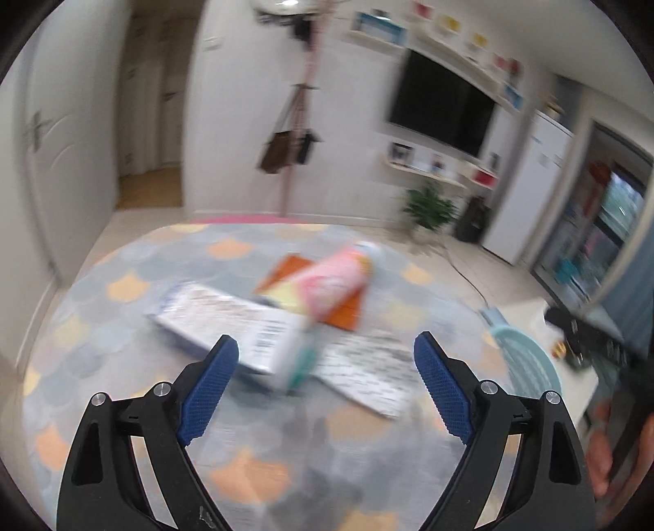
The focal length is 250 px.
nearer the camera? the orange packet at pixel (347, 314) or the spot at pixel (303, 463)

The spot at pixel (303, 463).

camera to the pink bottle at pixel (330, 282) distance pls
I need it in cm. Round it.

24 centimetres.

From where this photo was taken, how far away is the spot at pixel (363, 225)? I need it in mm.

2126 millimetres.

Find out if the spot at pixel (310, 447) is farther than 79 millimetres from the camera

Yep.

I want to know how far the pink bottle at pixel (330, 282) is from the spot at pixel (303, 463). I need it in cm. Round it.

16 centimetres.

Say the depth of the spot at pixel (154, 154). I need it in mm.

2319 millimetres.

